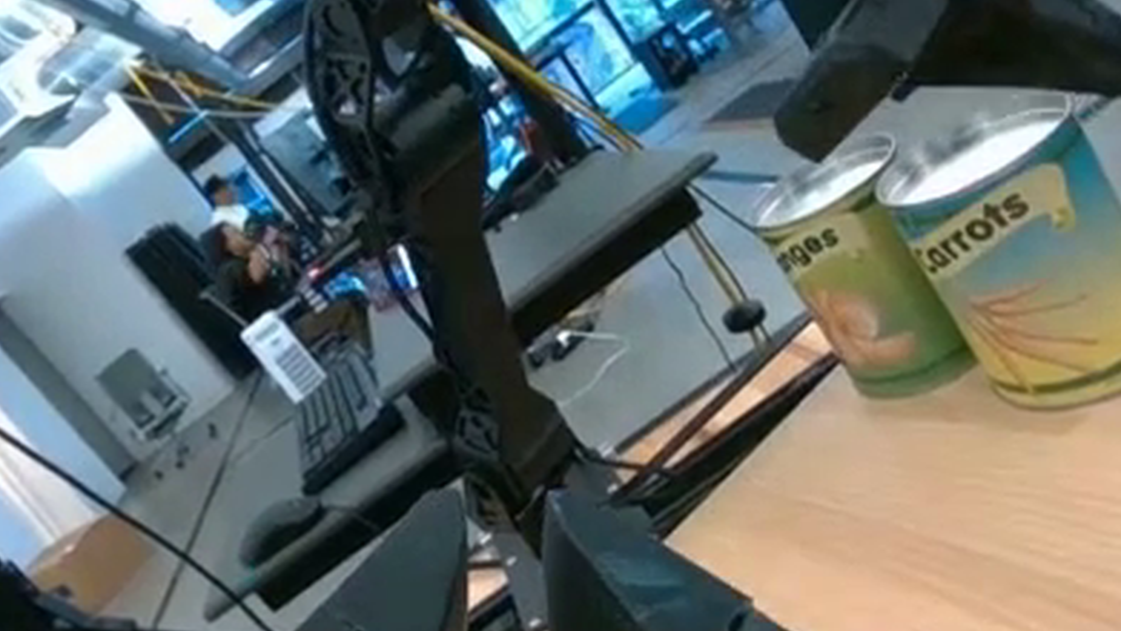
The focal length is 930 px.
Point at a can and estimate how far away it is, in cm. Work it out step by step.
Position in the image: (1010, 213)
Endpoints: (961, 126), (1109, 395)
Span in the image = √((1109 − 961)² + (395 − 126)²) = 307 px
Actual span ≈ 11.4 cm
Distance from the camera = focal length × actual span ÷ span in the image = 930 × 11.4 ÷ 307 = 34.5 cm
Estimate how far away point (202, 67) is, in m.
4.781
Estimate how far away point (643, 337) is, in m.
3.401
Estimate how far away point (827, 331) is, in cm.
43.3
